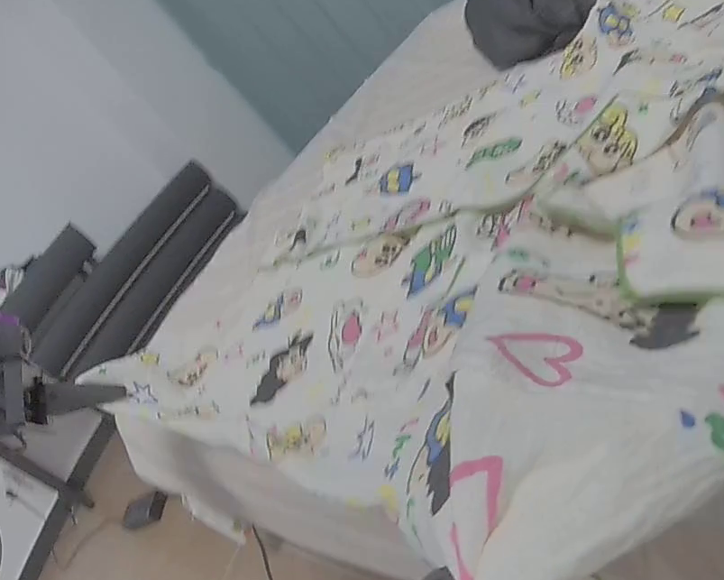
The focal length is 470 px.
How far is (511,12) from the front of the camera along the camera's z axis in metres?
0.473

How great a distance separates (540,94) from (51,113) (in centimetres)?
232.9

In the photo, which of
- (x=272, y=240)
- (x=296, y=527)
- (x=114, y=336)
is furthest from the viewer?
(x=114, y=336)

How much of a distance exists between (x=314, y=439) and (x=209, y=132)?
8.045 ft

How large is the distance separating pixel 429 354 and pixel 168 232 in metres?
2.267

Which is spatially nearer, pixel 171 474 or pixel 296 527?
pixel 296 527

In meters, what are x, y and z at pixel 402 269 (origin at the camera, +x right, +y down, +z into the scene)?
(0.027, -0.014, 0.318)

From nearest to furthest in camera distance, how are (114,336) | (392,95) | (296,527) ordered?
(296,527), (392,95), (114,336)

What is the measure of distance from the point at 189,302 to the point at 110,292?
152.6cm

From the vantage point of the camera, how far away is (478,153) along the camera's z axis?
0.383 meters

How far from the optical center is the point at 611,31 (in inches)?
13.80

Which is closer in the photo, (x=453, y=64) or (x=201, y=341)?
(x=201, y=341)

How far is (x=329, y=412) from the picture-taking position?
0.872 ft

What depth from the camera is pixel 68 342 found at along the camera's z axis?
184.9 centimetres

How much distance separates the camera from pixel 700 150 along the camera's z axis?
188mm

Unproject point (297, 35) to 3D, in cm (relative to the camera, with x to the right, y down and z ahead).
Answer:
(-33.6, -118.5, 209.0)

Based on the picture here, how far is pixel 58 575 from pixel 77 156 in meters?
1.767

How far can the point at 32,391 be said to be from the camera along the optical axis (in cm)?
36.0

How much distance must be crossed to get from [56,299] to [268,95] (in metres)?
1.430

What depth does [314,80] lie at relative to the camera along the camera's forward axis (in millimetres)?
2260

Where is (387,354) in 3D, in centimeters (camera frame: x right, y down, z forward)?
(1.4, 3.6, 25.8)

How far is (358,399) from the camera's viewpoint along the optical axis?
25.0 cm

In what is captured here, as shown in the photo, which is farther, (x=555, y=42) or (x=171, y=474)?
(x=171, y=474)
